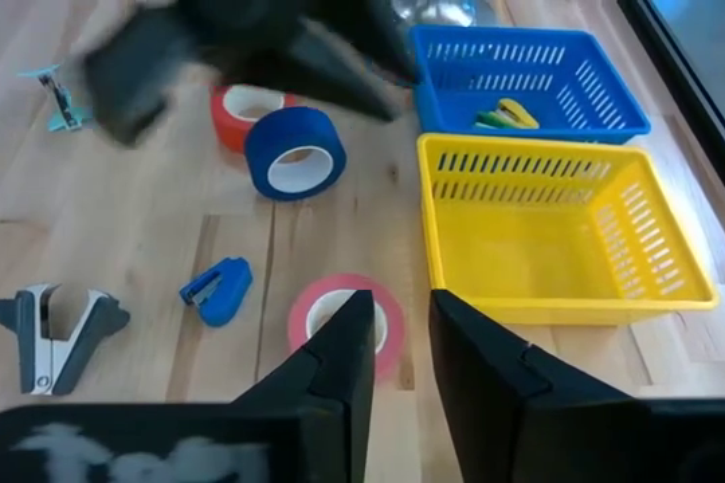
Would tapping the yellow tray at pixel column 557, row 246 from the left move it closer to the middle of the image?
No
Measuring the blue tape roll at pixel column 296, row 128's sideways offset from the gripper along the camera's right-to-left axis, is it negative or positive?
Positive
